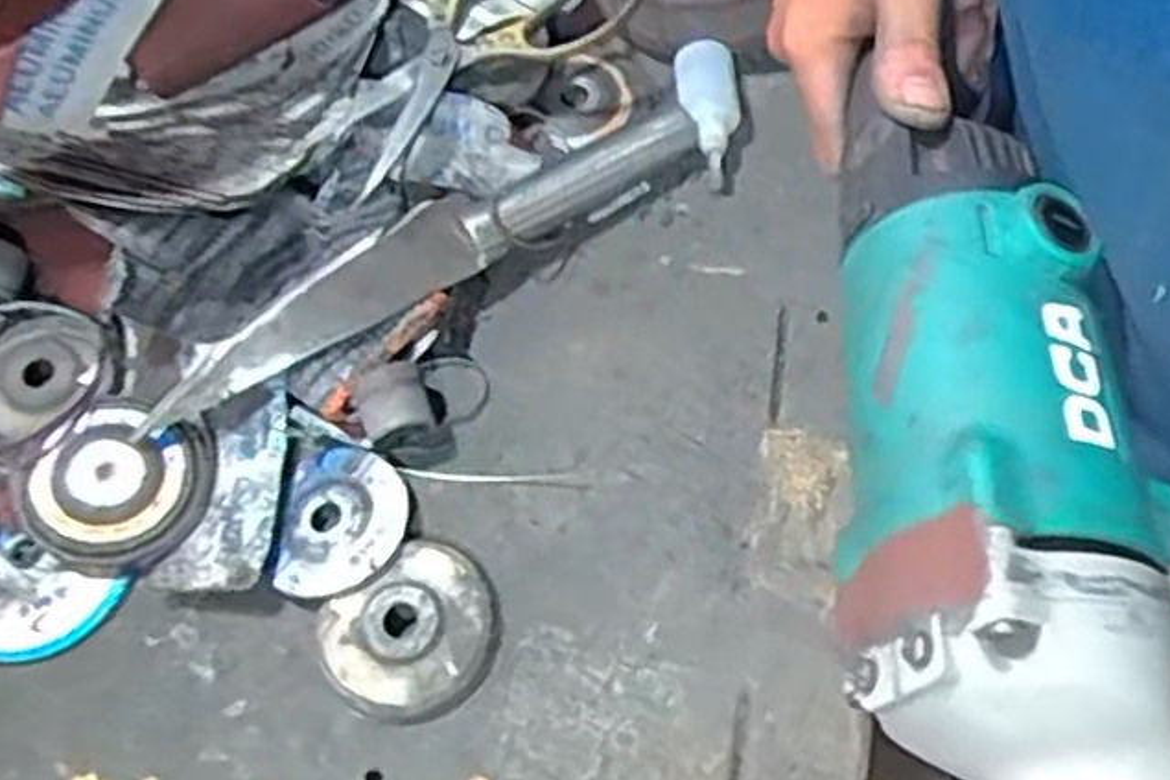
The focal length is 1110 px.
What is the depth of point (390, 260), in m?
0.575
